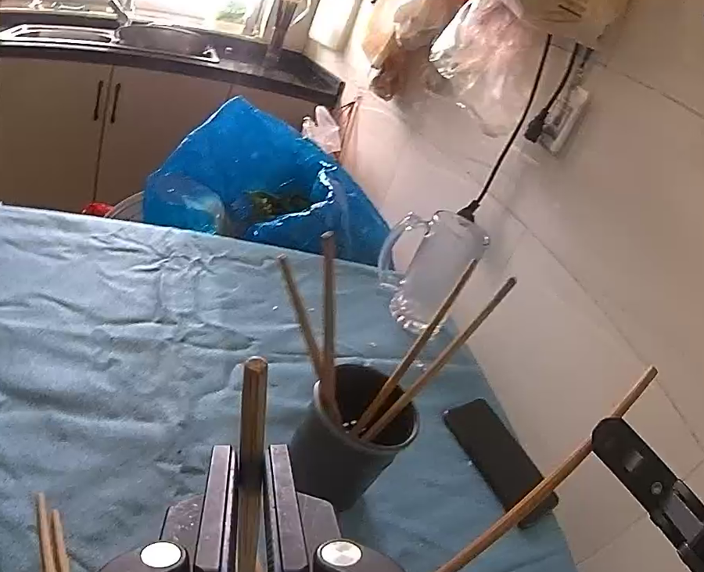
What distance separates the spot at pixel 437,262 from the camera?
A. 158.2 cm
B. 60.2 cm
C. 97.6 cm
B
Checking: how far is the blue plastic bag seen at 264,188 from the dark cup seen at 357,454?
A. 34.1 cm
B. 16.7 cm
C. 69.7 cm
C
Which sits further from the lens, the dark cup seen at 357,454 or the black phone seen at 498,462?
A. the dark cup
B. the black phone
B
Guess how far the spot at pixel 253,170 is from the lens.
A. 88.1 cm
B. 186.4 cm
A
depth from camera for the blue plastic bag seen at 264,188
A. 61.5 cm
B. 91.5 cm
B
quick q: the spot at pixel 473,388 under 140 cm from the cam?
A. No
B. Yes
B
